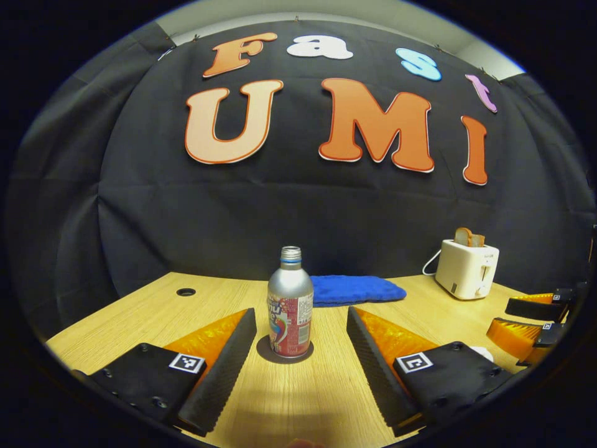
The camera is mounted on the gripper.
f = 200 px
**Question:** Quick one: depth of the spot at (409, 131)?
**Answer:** 38.8 cm or so.

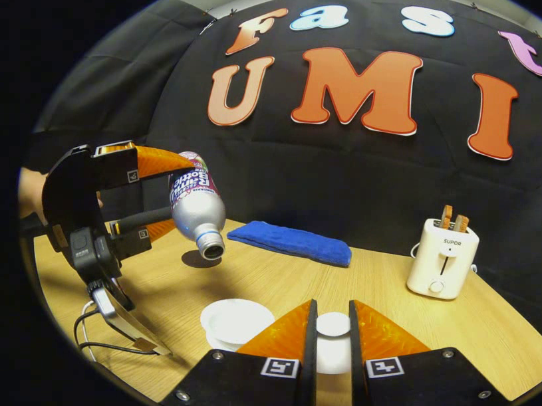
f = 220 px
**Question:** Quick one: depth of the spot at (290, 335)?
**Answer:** 9.7 cm or so.

